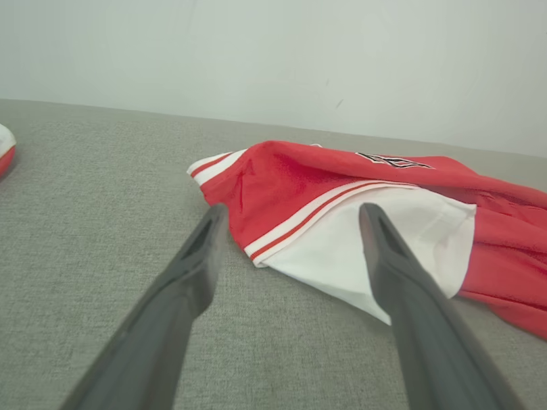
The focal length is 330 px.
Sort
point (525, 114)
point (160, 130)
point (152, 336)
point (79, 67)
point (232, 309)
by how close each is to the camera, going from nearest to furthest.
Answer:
point (152, 336), point (232, 309), point (160, 130), point (79, 67), point (525, 114)

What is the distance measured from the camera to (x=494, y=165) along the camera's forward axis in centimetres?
47.4

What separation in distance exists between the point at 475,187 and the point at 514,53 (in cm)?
53.9

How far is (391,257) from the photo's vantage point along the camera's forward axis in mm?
84

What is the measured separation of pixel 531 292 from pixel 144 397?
27.1 centimetres

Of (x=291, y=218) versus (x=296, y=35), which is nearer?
(x=291, y=218)

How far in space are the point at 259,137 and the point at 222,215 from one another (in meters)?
0.310

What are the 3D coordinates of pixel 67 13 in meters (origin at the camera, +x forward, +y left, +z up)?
(0.502, 0.313, 0.292)

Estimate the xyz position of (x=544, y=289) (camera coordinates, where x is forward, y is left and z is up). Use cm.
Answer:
(22.7, -20.0, -6.3)

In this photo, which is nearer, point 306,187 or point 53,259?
point 53,259

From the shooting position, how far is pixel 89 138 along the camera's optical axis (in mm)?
342

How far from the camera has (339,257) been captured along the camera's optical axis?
8.67 inches

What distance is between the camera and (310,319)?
0.672 ft

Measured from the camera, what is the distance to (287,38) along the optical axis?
55.6 cm

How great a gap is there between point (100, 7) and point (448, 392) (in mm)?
631

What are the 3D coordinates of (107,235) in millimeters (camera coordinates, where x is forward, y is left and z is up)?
(233, 115, -21)

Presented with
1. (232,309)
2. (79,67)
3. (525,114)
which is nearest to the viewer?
(232,309)

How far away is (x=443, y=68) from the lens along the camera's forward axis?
24.12 inches

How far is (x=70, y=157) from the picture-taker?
1.006 ft

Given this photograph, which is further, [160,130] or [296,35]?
[296,35]

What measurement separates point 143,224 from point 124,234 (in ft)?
0.050

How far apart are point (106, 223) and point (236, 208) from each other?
9.4 centimetres

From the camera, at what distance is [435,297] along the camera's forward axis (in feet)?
0.231
